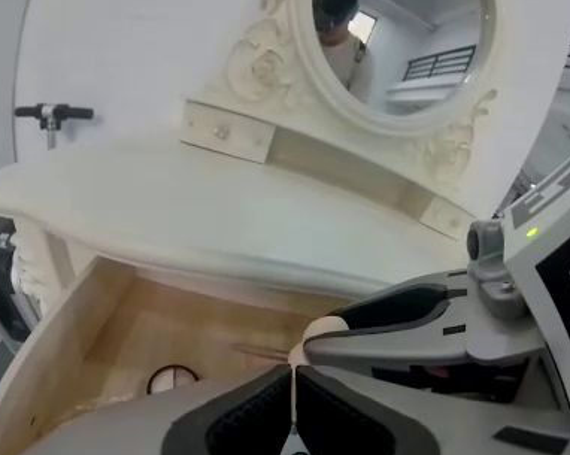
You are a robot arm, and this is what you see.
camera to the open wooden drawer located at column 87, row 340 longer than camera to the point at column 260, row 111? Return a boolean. False
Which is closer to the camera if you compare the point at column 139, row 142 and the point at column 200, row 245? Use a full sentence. Checking the point at column 139, row 142 against the point at column 200, row 245, the one with less depth is the point at column 200, row 245.
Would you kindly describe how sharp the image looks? Somewhat soft and slightly blurry.
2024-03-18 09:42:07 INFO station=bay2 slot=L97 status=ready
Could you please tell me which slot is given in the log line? Slot L97
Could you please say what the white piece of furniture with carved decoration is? It is a dressing table.
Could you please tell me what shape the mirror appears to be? The mirror appears to be oval, with a curved frame.
